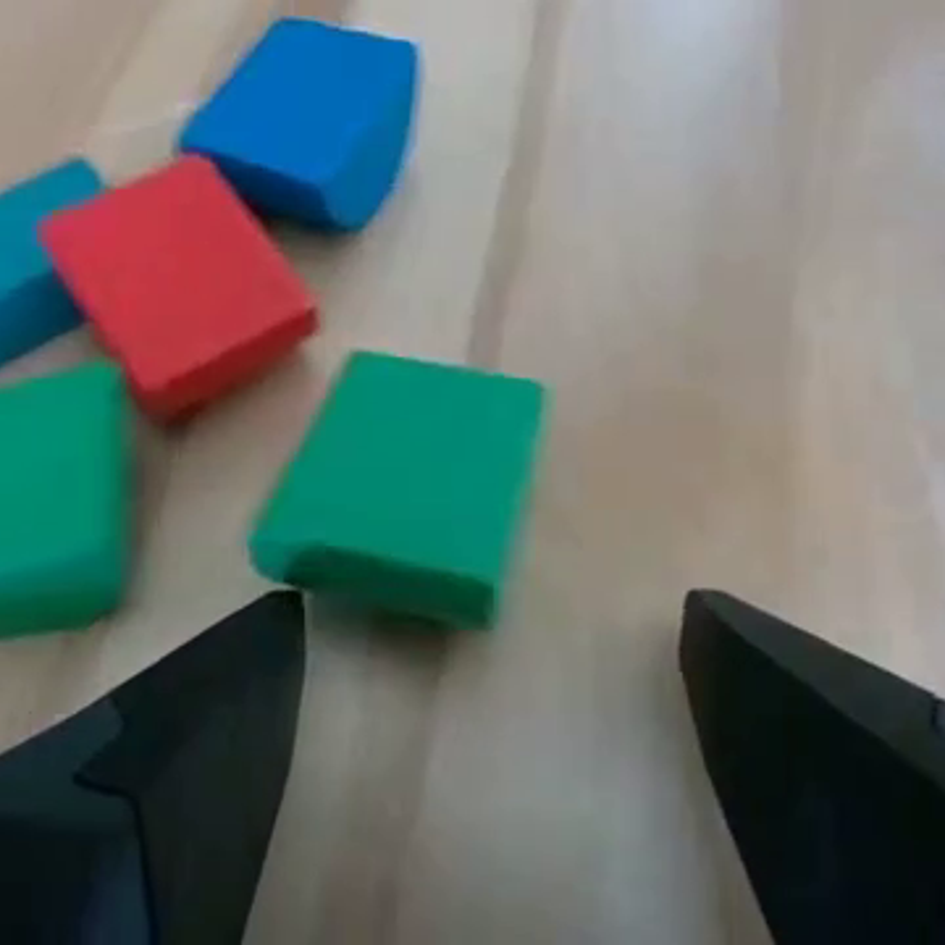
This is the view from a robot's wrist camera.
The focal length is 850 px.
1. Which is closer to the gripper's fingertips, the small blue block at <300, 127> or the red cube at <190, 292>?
the red cube
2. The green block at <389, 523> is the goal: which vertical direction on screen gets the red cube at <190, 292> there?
down
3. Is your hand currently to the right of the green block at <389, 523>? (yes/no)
yes
